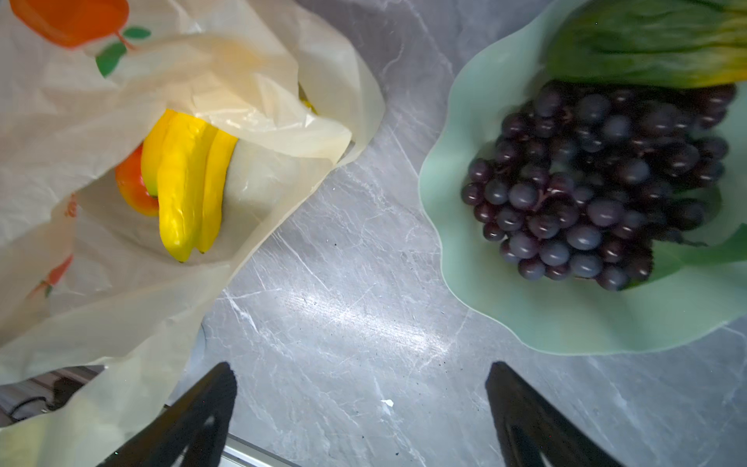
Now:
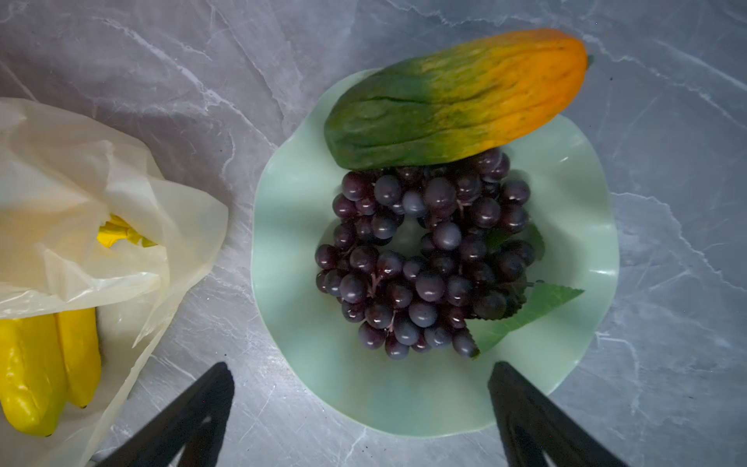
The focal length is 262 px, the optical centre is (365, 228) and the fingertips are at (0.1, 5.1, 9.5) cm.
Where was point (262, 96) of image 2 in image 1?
[445, 4]
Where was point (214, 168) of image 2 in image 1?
[376, 65]
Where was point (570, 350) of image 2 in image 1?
[718, 312]
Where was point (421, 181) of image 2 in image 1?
[632, 108]
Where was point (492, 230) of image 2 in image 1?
[676, 179]
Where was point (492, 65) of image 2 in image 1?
out of view
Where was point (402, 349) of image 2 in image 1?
[538, 270]
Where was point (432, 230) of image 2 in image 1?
[610, 166]
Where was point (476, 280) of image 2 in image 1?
[648, 220]
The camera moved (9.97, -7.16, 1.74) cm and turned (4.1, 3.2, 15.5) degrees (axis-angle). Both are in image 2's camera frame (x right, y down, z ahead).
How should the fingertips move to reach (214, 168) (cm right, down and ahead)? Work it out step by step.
Match in image 1: (376, 65)
Lens distortion: small
With the camera's turn undone = (376, 65) rotated by (-4.1, -3.2, -15.5) degrees = (321, 94)
Shift in x = 321 - 214 = 107 px
Pixels from centre = 321 - 365 = -44 px
Depth = (focal length × move right - pixels from centre × move ahead) / shift = (262 × 9.97 - (-44) × 1.74) / 107 = (2612.14 - (-76.56)) / 107 = 2688.7 / 107 = 25.1 cm
Right of the camera ≈ -14.5 cm
Down from the camera ≈ -5.4 cm
From the fingertips = (right, down, depth) - fingertips = (-14.5, -5.4, 25.1) - (0.1, 5.1, 9.5) = (-14.6, -10.5, 15.6) cm
Would the fingertips close on that exact spot? no
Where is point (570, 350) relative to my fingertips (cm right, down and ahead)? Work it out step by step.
Match in image 1: (718, 312)
Lens distortion: small
With the camera's turn undone = (718, 312) rotated by (-4.1, -3.2, -15.5) degrees = (695, 235)
Shift in x = 695 - 570 = 125 px
Pixels from centre = 695 - 365 = 330 px
Depth = (focal length × move right - pixels from centre × move ahead) / shift = (262 × 9.97 - 330 × 1.74) / 125 = (2612.14 - 574.2) / 125 = 2037.94 / 125 = 16.3 cm
Right of the camera ≈ 12.8 cm
Down from the camera ≈ 7.1 cm
From the fingertips = (right, down, depth) - fingertips = (12.8, 7.1, 16.3) - (0.1, 5.1, 9.5) = (12.7, 2.0, 6.8) cm
Would the fingertips close on that exact spot? no
